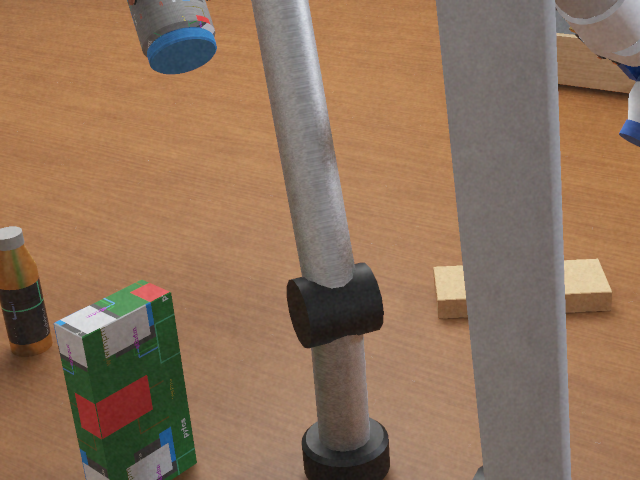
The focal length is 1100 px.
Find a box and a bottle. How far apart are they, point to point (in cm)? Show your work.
Box: at (127, 386), depth ≈ 89.4 cm
Bottle: at (22, 297), depth ≈ 113.7 cm
Offset in the image plane ≈ 16.2 cm
Depth offset = 113.7 − 89.4 = 24.3 cm
Distance = √(offset in the image plane² + depth offset²) = √(16.2² + 24.3²) = 29.2 cm
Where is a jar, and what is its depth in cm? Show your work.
Location: (174, 34)
Edge pixels: (139, 41), (211, 20)
Size in pixels = √((211 − 139)² + (41 − 20)²) = 75 px
Actual size ≈ 8.1 cm
Depth = focal length × actual size ÷ size in pixels = 1100 × 8.1 ÷ 75 = 118.8 cm
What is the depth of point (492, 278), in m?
0.538
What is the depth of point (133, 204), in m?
1.509
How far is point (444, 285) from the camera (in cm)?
119.0
